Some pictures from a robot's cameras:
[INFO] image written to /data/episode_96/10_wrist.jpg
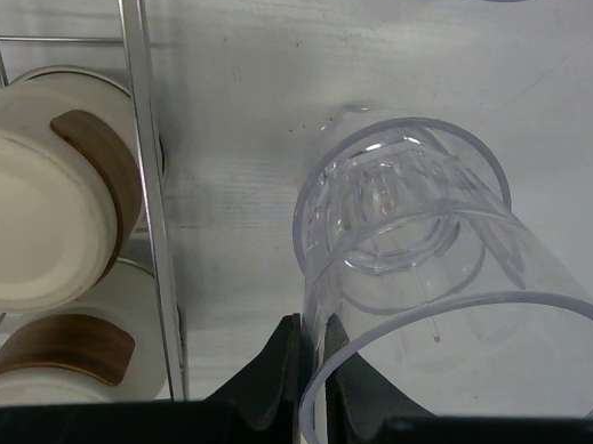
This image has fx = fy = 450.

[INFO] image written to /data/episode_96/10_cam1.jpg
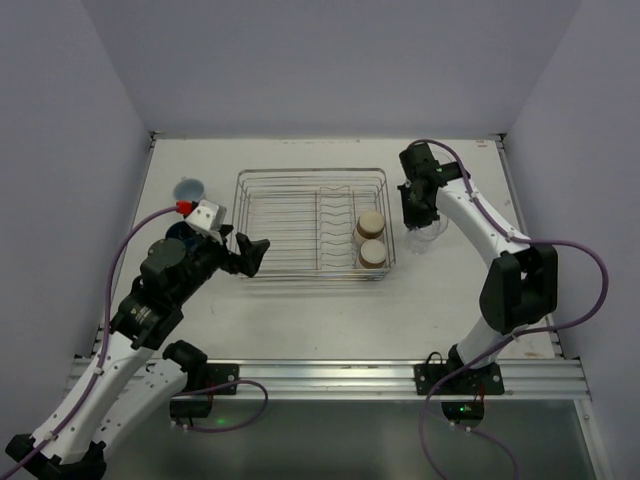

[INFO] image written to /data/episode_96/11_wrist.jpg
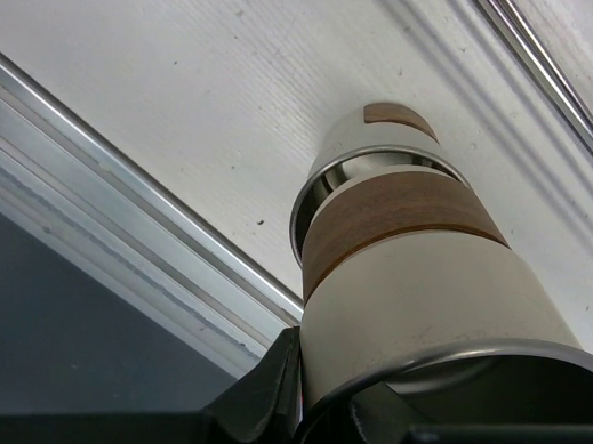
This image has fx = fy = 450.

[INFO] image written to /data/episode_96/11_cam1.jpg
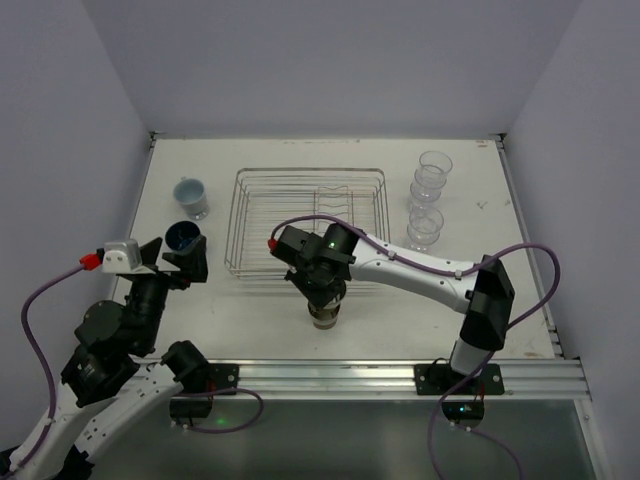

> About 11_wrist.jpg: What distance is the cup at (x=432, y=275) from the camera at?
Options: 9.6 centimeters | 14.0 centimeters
9.6 centimeters
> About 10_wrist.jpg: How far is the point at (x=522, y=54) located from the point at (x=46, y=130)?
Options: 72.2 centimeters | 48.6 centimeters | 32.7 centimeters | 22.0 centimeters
22.0 centimeters
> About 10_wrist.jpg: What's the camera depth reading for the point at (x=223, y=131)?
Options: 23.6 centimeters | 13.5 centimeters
23.6 centimeters
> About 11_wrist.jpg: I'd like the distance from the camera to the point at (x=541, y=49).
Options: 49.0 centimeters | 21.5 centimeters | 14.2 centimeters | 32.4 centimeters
21.5 centimeters
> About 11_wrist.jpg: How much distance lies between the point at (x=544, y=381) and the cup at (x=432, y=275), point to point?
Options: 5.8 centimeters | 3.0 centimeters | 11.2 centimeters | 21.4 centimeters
5.8 centimeters
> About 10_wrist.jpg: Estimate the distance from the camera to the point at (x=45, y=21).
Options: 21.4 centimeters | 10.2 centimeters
21.4 centimeters
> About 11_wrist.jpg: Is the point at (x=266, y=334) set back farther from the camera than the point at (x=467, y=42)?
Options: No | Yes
Yes
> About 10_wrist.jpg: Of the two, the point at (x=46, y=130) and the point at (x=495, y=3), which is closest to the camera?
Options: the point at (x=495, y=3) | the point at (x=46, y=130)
the point at (x=46, y=130)
